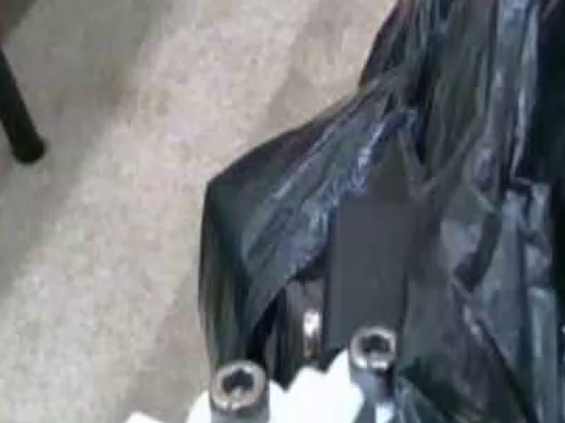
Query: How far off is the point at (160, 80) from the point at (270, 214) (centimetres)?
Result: 59.3
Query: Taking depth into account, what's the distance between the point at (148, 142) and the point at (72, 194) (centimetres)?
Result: 7.7
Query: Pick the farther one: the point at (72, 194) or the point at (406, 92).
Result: point at (72, 194)
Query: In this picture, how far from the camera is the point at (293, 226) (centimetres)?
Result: 13.9
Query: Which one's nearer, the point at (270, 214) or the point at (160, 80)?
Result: point at (270, 214)
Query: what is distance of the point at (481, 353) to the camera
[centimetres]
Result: 9.1
